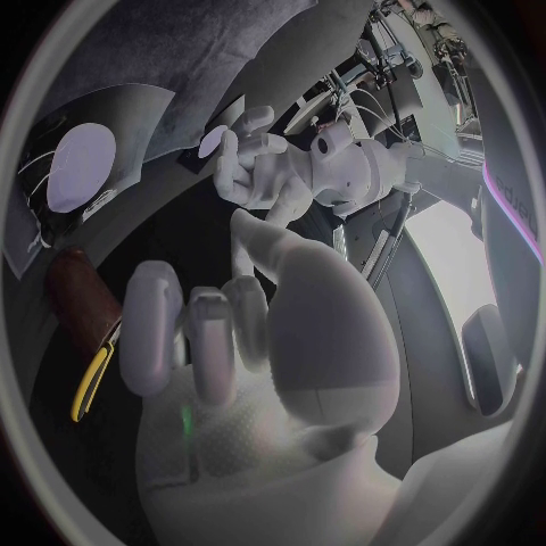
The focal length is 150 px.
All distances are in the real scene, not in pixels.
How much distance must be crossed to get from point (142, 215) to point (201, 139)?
17.7 cm

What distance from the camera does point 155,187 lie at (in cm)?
22.4

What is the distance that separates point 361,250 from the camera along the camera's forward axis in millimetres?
2045

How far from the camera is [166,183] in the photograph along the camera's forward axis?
257mm

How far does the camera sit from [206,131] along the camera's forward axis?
0.232 m

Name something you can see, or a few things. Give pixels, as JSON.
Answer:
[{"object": "scissors", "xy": [91, 381]}]

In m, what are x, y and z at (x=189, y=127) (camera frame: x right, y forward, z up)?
(-0.128, 0.182, 0.186)

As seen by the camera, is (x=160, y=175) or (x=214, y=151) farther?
(x=214, y=151)

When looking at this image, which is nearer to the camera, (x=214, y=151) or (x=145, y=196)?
(x=145, y=196)

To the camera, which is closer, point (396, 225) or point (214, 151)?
point (214, 151)

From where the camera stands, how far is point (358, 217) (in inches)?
95.22

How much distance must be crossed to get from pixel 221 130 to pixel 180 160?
4.26 inches

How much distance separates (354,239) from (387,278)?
91.5cm

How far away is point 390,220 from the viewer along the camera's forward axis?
1811 mm

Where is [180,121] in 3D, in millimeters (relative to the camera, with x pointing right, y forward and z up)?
(-126, 153, 172)

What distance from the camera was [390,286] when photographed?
1414 mm

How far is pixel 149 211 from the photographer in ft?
0.866

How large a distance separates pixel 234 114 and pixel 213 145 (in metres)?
0.077
